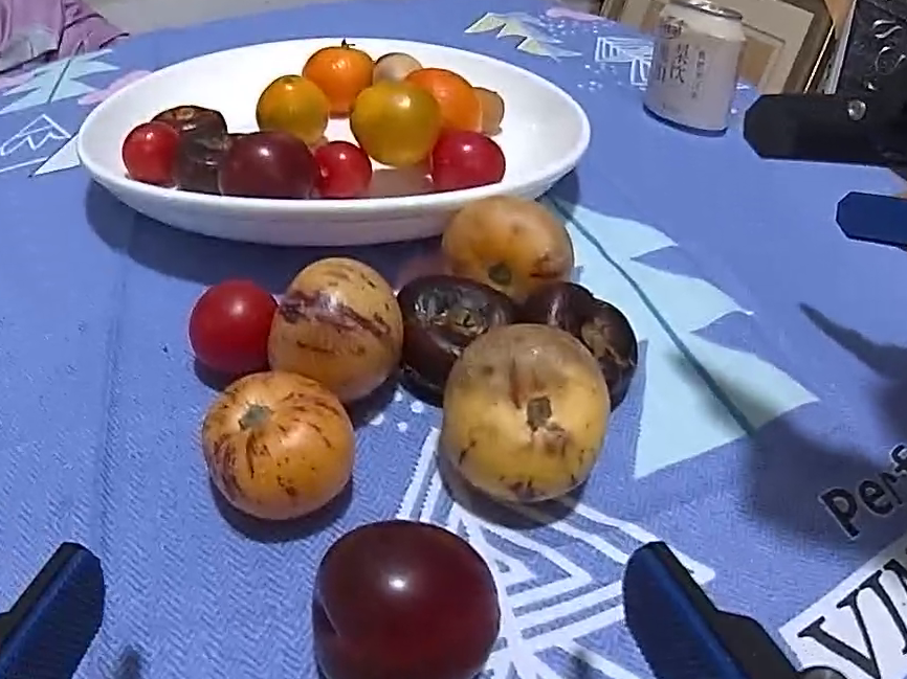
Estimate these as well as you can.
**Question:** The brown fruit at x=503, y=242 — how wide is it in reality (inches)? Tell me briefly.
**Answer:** The brown fruit at x=503, y=242 is approximately 1.7 in in width.

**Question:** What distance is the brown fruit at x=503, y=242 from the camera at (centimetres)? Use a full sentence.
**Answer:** The distance from the camera to the brown fruit at x=503, y=242 is 20.5 cm.

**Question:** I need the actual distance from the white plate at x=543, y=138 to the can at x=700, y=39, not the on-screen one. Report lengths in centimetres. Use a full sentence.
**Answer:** The white plate at x=543, y=138 and the can at x=700, y=39 sit about 15.7 cm from each other.

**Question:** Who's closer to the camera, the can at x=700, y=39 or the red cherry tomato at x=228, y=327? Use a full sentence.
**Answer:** The nearer to the camera, of the can at x=700, y=39 and the red cherry tomato at x=228, y=327, is the red cherry tomato.

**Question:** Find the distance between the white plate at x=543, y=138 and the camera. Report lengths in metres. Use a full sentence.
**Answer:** From the viewpoint of this photo, the white plate at x=543, y=138 is 0.314 m away.

